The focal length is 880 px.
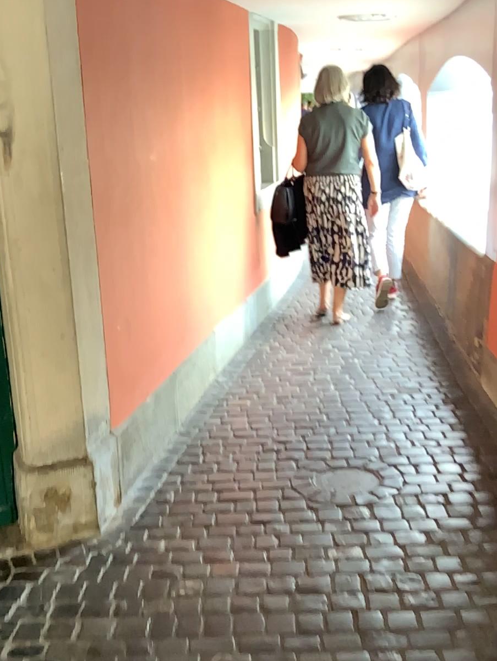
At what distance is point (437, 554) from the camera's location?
285 cm

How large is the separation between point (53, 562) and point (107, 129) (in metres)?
1.51

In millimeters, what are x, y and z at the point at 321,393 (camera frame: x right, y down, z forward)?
(375, 324, 4485)

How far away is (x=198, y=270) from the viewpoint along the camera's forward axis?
4.46m

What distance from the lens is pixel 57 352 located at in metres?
2.97

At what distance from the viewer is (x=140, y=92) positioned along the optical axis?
3523 mm

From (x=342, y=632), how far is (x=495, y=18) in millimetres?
3620

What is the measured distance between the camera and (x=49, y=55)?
9.23 ft

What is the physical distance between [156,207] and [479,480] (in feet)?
5.66

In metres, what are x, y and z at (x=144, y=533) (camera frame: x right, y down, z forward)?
(-0.37, 0.73, 3.13)

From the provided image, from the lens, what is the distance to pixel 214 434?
401 centimetres

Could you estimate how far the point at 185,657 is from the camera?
2392mm

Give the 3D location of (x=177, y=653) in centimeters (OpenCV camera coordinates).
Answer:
(-20, 90, 241)

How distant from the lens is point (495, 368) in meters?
4.15

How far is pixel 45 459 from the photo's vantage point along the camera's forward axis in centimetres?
296

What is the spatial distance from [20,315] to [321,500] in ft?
4.27
